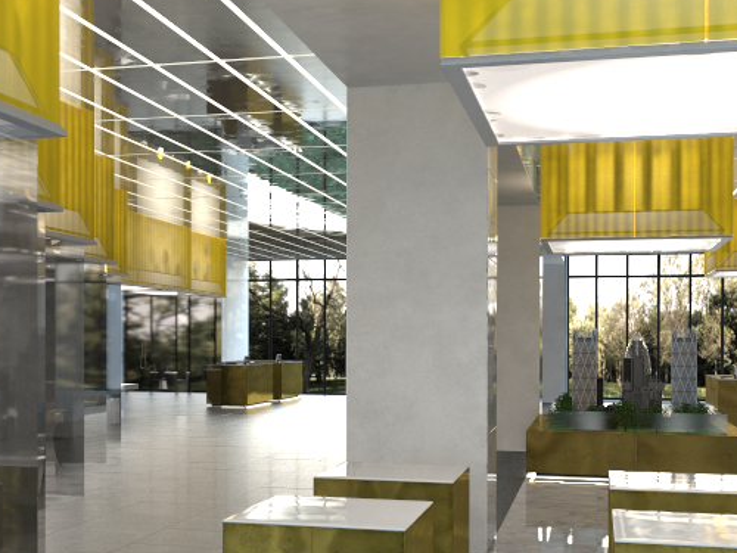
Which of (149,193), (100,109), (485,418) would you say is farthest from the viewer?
(149,193)

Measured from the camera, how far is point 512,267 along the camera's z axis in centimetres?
2827

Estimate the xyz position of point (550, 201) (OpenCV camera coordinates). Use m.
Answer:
(3.06, -1.26, 22.33)

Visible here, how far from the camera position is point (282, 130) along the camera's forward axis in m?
21.1

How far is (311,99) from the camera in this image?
18462 millimetres

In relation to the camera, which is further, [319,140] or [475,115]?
[319,140]

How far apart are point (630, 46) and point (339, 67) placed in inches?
248

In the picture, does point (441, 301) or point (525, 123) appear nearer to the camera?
point (525, 123)

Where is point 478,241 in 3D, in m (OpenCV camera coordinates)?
(1.21, -0.39, 14.60)

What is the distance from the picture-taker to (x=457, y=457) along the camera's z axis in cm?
1452

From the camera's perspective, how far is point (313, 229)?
1578 inches

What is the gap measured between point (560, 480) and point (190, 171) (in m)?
9.77

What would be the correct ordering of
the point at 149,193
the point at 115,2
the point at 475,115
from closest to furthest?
1. the point at 475,115
2. the point at 115,2
3. the point at 149,193

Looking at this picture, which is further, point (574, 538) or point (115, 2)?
point (574, 538)

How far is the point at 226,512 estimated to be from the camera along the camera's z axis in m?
17.3

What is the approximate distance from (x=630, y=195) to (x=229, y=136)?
683 centimetres

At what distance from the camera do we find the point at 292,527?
8.64 meters

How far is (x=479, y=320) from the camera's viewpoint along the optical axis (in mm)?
14556

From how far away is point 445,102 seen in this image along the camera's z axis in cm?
1474

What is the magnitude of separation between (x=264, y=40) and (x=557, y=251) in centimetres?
1171

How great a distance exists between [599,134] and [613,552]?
389cm

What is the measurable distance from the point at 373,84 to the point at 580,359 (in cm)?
1133

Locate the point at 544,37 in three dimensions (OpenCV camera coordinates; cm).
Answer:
(104, -143, 791)
